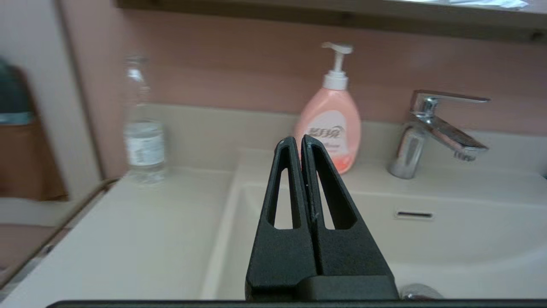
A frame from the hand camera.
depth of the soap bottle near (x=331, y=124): 45.2 cm
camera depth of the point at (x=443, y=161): 55.6 cm
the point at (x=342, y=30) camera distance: 47.0 cm
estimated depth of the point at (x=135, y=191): 50.6 cm
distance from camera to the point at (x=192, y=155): 56.8 cm
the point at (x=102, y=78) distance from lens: 51.0 cm
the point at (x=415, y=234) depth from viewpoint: 48.0 cm
